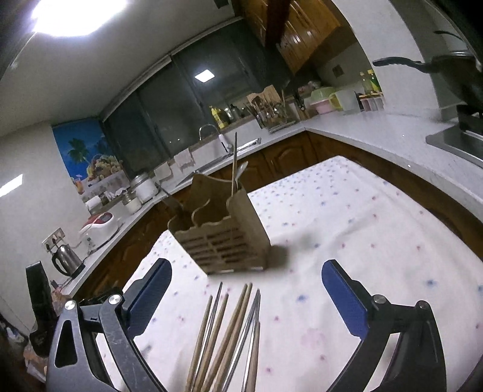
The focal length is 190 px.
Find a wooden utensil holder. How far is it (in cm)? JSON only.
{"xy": [225, 237], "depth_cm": 29.5}
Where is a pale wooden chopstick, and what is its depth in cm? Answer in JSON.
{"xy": [219, 358], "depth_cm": 18.4}
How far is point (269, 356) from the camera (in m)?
0.167
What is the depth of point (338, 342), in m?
0.143
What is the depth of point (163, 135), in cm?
199.0
